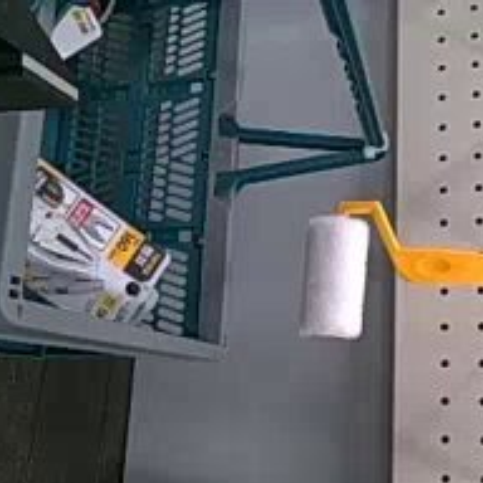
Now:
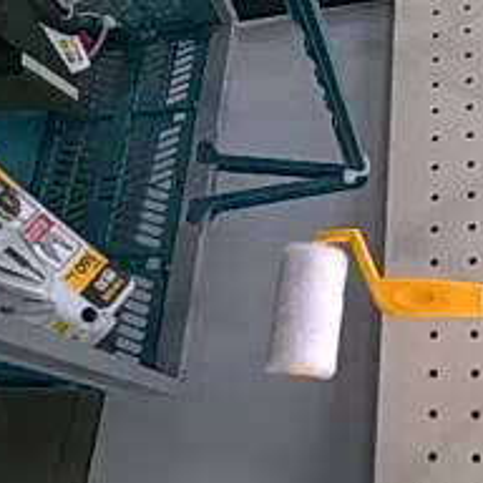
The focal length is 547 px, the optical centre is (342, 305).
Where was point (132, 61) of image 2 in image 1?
[142, 27]
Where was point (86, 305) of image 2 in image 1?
[129, 280]
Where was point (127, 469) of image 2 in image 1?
[164, 416]
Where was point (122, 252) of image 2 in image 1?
[154, 226]
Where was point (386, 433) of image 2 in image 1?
[403, 382]
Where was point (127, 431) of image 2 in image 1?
[160, 382]
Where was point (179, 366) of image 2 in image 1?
[220, 333]
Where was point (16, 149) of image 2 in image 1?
hidden
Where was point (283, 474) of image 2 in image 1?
[308, 417]
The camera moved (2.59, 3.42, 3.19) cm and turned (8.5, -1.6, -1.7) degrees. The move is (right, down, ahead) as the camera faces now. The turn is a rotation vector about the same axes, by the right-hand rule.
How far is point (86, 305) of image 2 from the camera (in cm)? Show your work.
In image 1: (129, 280)
Lens distortion: small
Corrected for the turn = (129, 280) rotated by (-8.5, 1.6, 1.7) degrees = (145, 355)
Parallax in x = 145 - 86 = 59 px
Pixels from centre = 145 - 342 = -197 px
Depth = (focal length × move right - pixels from centre × move ahead) / parallax = (547 × 2.59 - (-197) × 3.19) / 59 = (1416.73 - (-628.43)) / 59 = 2045.16 / 59 = 34.7 cm
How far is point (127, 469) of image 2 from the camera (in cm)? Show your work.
In image 1: (164, 416)
Lens distortion: small
Corrected for the turn = (164, 416) rotated by (-8.5, 1.6, 1.7) degrees = (169, 497)
Parallax in x = 169 - 127 = 42 px
Pixels from centre = 169 - 342 = -173 px
Depth = (focal length × move right - pixels from centre × move ahead) / parallax = (547 × 2.59 - (-173) × 3.19) / 42 = (1416.73 - (-551.87)) / 42 = 1968.6 / 42 = 46.9 cm
